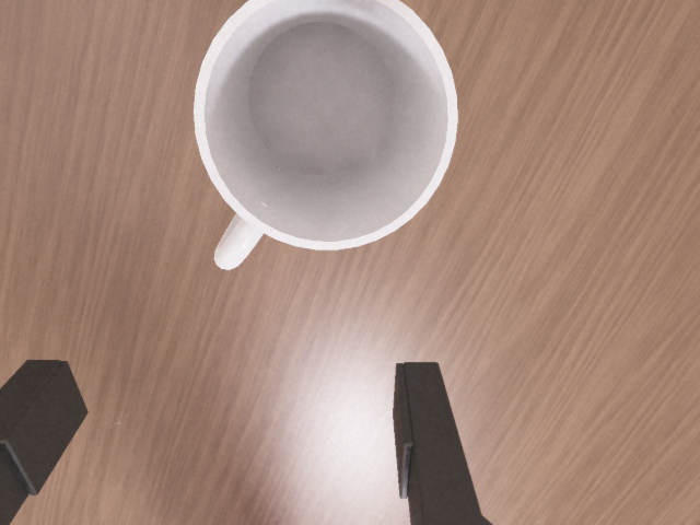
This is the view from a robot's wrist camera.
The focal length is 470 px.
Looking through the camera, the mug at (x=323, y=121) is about 0.24 meters away.
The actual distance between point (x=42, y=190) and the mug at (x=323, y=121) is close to 0.15 meters.
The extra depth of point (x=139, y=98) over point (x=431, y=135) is 0.07 meters.
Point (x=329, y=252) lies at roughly 0.28 meters from the camera.
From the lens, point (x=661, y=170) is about 0.27 meters away.
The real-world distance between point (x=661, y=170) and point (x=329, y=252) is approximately 0.20 meters.
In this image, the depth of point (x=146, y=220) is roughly 0.26 meters.
